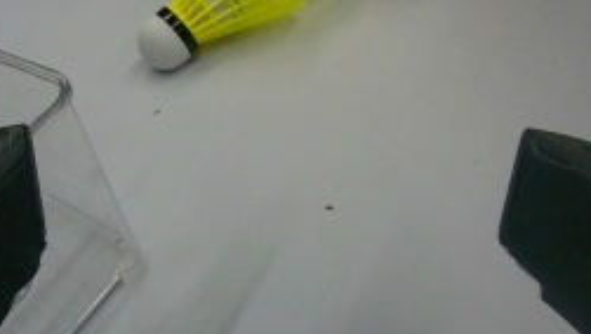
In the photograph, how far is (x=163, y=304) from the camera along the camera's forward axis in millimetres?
167

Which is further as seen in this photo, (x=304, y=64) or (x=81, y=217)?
(x=304, y=64)

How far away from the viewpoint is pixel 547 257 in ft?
0.280

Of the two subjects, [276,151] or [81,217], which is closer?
[81,217]

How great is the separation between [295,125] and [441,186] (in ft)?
0.214

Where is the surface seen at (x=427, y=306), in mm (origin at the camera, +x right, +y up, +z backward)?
(40, -44, -164)

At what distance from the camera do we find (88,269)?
0.168 m

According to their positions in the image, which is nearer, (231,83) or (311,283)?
(311,283)

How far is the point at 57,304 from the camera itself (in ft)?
0.544

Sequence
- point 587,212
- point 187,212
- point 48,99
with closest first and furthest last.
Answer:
point 587,212, point 48,99, point 187,212

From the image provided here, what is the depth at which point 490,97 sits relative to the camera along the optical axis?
0.749ft

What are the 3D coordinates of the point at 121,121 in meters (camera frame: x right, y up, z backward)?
(-0.081, 0.021, -0.231)

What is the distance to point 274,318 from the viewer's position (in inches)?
6.38

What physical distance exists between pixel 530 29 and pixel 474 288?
151mm

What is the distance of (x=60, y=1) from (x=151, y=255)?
21.7 cm

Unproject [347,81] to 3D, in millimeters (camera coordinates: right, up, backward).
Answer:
(23, 40, -241)

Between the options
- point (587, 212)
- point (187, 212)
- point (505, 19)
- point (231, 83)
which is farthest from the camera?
point (505, 19)

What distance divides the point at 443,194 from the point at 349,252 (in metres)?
0.043

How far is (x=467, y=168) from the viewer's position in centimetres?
20.1

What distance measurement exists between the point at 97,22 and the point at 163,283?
189 millimetres

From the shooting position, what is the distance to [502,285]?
167 millimetres

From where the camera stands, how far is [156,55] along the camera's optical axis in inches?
9.65

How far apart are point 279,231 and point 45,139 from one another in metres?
0.092
